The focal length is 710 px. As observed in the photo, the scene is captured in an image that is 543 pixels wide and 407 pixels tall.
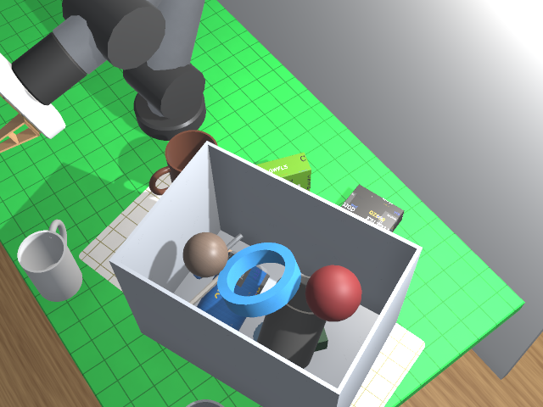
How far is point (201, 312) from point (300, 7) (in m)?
0.904

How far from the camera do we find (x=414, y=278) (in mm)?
1038

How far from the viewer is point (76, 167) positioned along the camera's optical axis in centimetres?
115.2

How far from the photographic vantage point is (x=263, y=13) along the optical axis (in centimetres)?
165.3

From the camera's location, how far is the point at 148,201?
111.5 cm

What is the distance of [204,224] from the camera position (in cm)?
101.3

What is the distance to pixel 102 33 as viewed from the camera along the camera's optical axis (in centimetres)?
86.0

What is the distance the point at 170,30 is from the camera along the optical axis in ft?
3.405

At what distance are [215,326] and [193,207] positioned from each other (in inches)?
8.50

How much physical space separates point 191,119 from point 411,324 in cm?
47.6

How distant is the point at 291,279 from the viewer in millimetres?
845

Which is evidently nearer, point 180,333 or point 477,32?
point 180,333

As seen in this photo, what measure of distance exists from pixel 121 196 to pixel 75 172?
9.3cm

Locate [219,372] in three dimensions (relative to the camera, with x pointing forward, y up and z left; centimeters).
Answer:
(92.8, -22.2, 6.8)

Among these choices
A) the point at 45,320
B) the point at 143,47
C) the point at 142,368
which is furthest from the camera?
the point at 45,320

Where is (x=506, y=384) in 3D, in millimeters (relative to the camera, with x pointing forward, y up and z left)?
(1631, -417, -540)

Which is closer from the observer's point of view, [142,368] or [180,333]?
[180,333]

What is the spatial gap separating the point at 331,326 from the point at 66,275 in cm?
37.6

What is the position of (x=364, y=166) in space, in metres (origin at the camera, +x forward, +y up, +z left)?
(1.145, 0.060, -0.150)

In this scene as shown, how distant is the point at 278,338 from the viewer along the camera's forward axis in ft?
2.873

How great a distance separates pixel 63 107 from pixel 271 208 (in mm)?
490

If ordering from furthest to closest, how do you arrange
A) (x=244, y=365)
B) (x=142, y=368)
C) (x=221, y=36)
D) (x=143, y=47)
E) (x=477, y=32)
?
(x=221, y=36) > (x=477, y=32) > (x=142, y=368) > (x=143, y=47) > (x=244, y=365)
